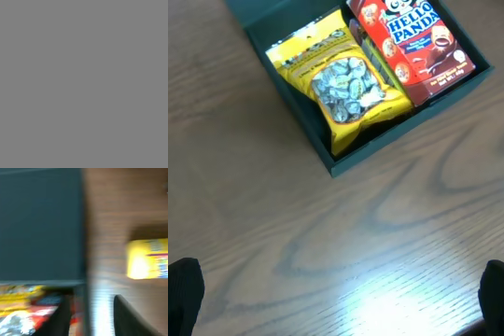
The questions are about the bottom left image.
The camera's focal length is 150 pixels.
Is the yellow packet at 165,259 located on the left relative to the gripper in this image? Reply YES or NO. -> NO
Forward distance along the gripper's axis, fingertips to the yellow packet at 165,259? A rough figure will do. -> About 10cm
